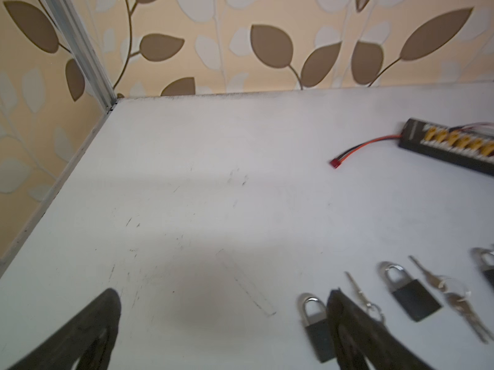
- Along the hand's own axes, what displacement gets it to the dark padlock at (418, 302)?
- Right: 19.9 centimeters, down: 10.5 centimeters, forward: 7.2 centimeters.
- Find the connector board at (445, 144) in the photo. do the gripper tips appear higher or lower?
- Lower.
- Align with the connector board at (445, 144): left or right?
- Right.
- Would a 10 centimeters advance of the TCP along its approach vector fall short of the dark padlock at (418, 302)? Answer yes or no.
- No.
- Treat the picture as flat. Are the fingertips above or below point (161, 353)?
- Above.
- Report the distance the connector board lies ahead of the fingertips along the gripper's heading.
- About 25.5 centimeters.
